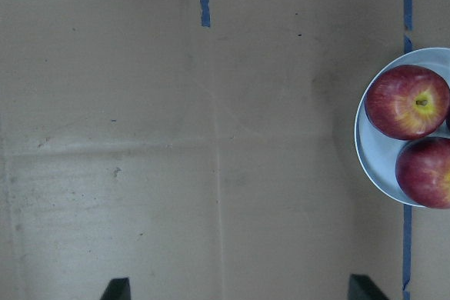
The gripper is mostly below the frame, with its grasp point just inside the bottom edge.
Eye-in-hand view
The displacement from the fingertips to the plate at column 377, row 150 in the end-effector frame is 18.2 cm to the right, 3.8 cm up and 26.8 cm forward.
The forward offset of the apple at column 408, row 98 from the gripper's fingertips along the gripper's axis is 20.6 cm.
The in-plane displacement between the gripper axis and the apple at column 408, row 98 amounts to 18.2 cm to the right and 9.6 cm up.
